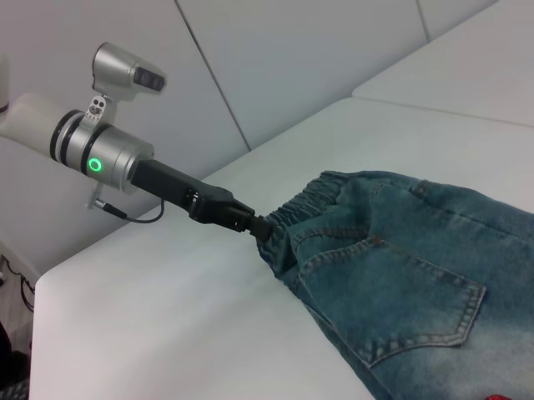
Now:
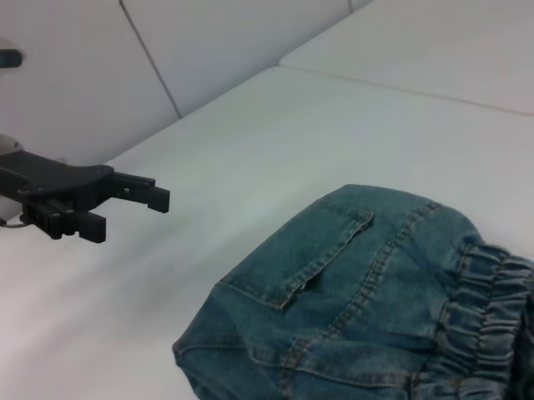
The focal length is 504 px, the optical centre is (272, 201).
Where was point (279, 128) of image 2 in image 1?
[352, 161]
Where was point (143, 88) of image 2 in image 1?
[214, 121]
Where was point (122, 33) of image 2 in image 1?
[195, 67]
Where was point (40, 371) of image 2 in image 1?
out of view
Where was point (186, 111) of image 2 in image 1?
[256, 144]
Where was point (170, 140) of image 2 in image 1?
[239, 173]
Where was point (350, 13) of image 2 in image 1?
[427, 42]
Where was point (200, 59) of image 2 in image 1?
[271, 91]
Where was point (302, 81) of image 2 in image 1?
[377, 111]
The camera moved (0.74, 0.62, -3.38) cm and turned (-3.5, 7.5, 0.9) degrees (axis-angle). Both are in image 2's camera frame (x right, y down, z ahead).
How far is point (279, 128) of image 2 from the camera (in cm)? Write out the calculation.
In image 1: (352, 161)
Lens distortion: small
Corrected for the turn = (352, 161) rotated by (3.5, -7.5, -0.9) degrees = (285, 130)
Parallax in x = 285 - 279 = 6 px, too small to triangulate
Depth by eye ≈ 69.6 cm
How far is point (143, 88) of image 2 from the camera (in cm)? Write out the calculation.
In image 1: (214, 121)
Lens distortion: small
Corrected for the turn = (214, 121) rotated by (3.5, -7.5, -0.9) degrees = (143, 88)
Parallax in x = 143 - 143 = 0 px, too small to triangulate
Depth by eye ≈ 82.4 cm
